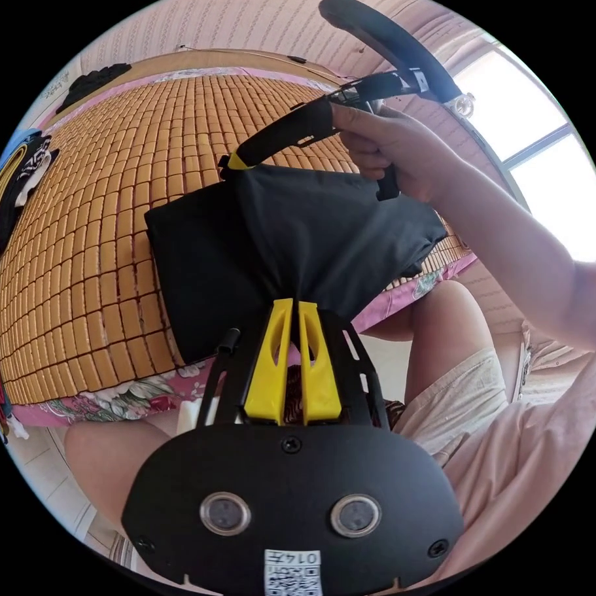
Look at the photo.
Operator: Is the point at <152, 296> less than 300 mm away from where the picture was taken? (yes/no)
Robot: Yes
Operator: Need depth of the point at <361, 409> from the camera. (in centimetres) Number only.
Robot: 6.0
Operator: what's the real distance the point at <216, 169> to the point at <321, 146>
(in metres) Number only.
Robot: 0.253
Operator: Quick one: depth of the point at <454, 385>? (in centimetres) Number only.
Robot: 21.0
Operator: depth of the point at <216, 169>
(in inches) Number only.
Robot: 8.6
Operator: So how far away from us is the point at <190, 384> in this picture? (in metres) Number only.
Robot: 0.171
